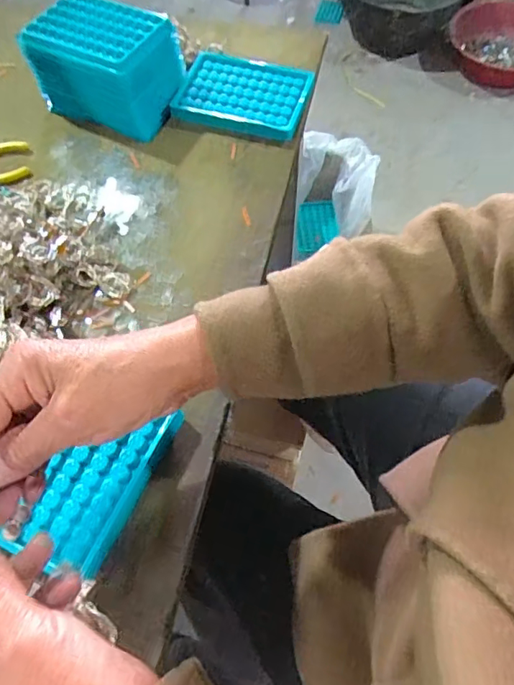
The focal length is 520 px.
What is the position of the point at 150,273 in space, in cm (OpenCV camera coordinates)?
(-9.3, -6.1, 45.5)

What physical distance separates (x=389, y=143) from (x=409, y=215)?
0.218 meters

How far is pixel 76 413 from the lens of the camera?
251 mm

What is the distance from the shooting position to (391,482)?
420mm

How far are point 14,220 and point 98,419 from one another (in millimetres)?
248

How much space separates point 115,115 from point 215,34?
0.187 m

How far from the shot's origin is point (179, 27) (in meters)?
0.577

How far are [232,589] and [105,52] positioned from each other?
1.691 ft

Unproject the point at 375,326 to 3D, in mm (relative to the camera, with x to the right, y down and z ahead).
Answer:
(64, -9, 284)

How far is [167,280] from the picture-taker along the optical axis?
453 millimetres

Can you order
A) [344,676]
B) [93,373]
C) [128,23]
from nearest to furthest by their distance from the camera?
1. [93,373]
2. [344,676]
3. [128,23]

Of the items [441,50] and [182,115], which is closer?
[182,115]

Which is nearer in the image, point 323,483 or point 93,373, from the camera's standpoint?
point 93,373

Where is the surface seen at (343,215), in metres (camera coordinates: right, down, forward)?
(0.176, -0.260, 1.063)

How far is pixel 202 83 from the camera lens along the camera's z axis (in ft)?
1.791

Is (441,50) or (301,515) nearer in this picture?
(301,515)

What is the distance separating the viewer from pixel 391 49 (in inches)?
65.81

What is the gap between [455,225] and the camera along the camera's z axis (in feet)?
0.969

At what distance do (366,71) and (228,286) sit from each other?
164.8 centimetres

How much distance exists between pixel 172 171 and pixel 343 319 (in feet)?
1.005

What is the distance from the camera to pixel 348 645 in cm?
39.3

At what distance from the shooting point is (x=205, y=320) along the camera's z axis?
273 millimetres

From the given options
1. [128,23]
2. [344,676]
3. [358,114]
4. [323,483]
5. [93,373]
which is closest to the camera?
[93,373]
